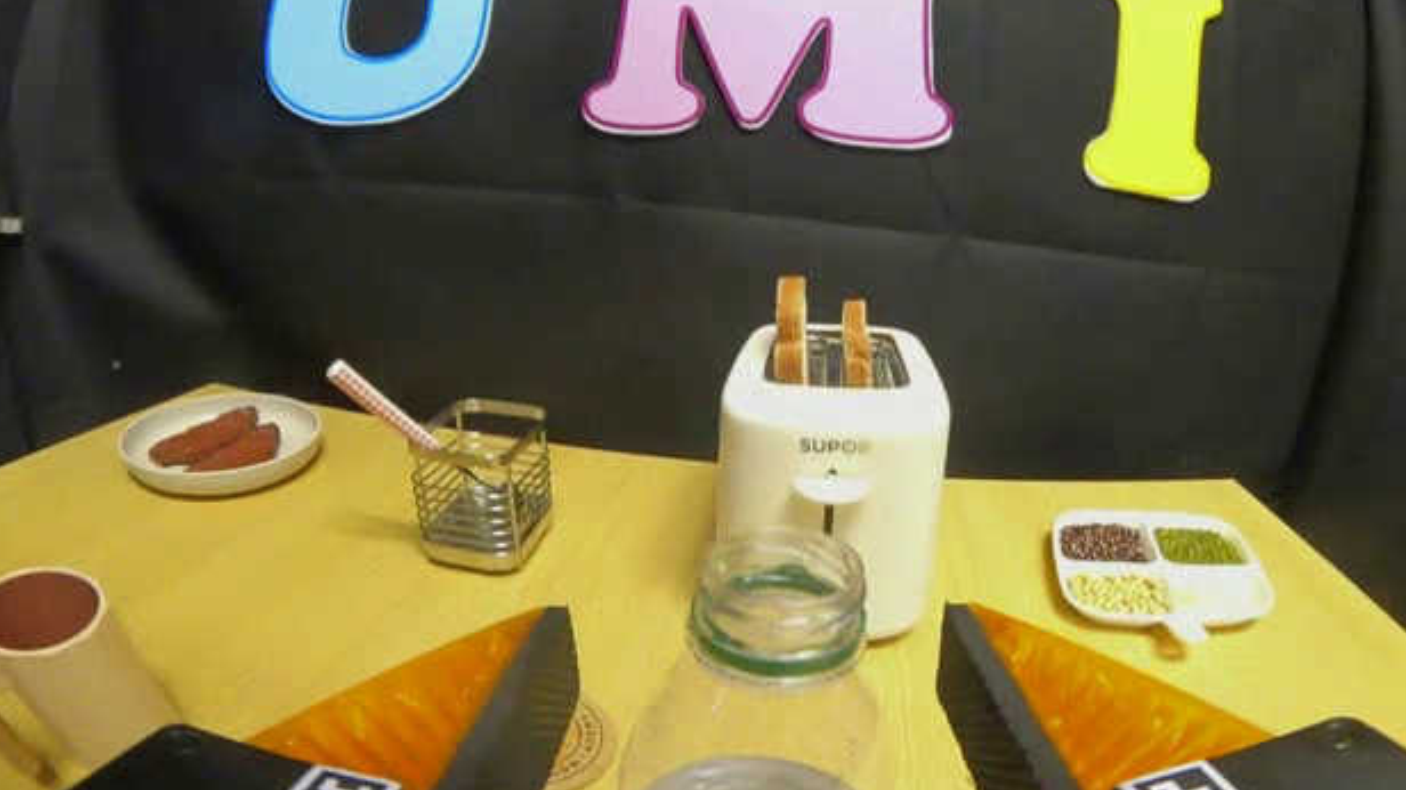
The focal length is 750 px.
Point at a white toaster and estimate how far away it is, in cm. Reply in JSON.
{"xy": [834, 453], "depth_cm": 36.2}
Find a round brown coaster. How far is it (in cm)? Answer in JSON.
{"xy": [592, 734], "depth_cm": 29.2}
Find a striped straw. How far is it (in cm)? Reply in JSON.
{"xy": [348, 380], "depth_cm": 40.7}
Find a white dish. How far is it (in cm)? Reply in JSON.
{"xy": [1219, 597], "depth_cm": 39.0}
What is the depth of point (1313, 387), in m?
0.718
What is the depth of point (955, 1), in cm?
64.6
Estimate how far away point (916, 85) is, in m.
0.659
